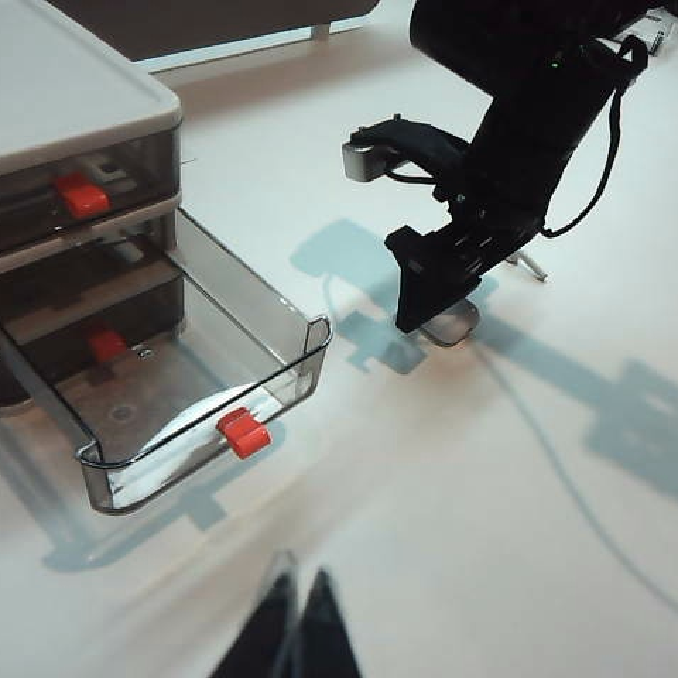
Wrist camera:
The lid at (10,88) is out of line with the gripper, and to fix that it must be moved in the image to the right.
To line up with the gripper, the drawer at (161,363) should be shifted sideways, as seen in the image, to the right.
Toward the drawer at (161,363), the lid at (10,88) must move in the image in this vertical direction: down.
